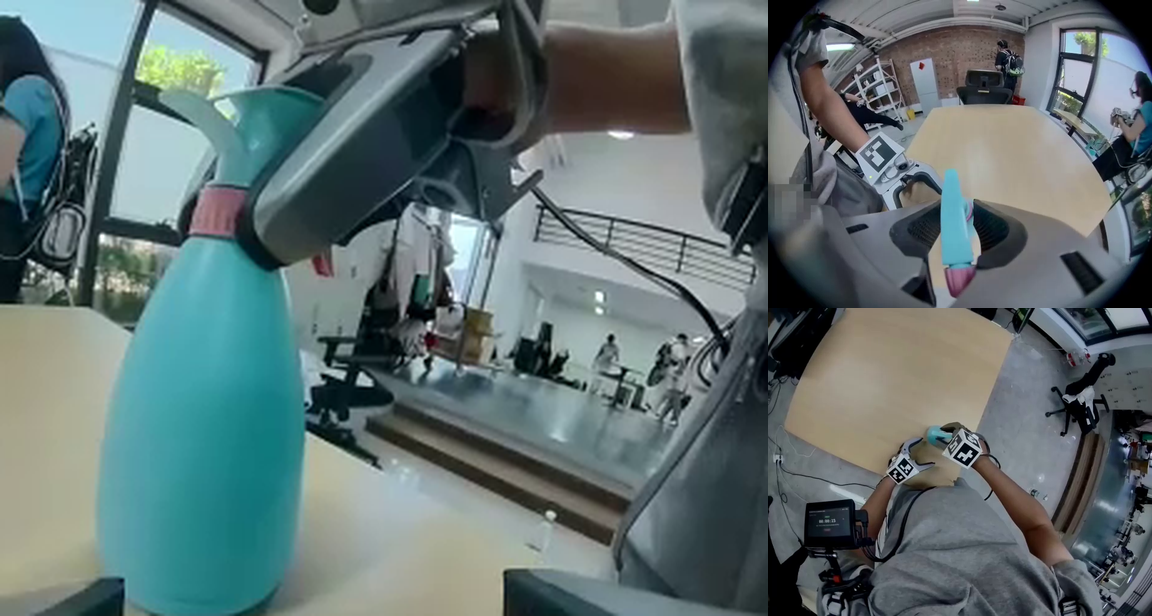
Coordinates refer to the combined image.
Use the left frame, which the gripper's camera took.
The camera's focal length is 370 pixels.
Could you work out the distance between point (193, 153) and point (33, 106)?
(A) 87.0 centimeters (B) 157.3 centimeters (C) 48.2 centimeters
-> (B)
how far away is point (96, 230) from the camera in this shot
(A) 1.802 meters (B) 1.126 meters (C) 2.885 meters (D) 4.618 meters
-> (A)
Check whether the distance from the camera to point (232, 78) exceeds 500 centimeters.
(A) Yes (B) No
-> (B)
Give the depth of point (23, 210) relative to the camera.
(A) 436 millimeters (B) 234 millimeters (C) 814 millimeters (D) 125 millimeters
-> (C)
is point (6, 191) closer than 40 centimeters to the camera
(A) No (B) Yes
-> (A)
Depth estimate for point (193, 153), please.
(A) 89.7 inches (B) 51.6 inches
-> (A)
